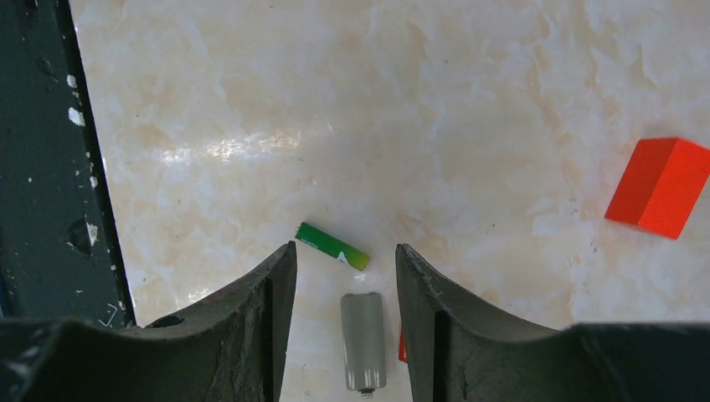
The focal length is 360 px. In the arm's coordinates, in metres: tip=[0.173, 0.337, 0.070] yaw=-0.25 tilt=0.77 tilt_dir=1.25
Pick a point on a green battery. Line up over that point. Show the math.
Green battery: pixel (309, 234)
Spot straight below the gripper: (340, 228)
Error right in the picture ≈ -0.017 m
Error up in the picture ≈ -0.002 m
Picture right, in the arm's axes = (cos(yaw), sin(yaw)) = (cos(-0.25), sin(-0.25)) = (0.969, -0.247)
Picture up, in the arm's axes = (-sin(yaw), cos(yaw)) = (0.247, 0.969)
Move = error right * picture right + error up * picture up = -0.017 * (0.969, -0.247) + (-0.002) * (0.247, 0.969) = (-0.017, 0.002) m
Goal = tip + move = (0.173, 0.337) + (-0.017, 0.002) = (0.156, 0.339) m
Length of the move = sqrt((-0.017)^2 + 0.002^2) = 0.017 m
Already lined up (within 0.02 m)? 0.017 < 0.02, so yes
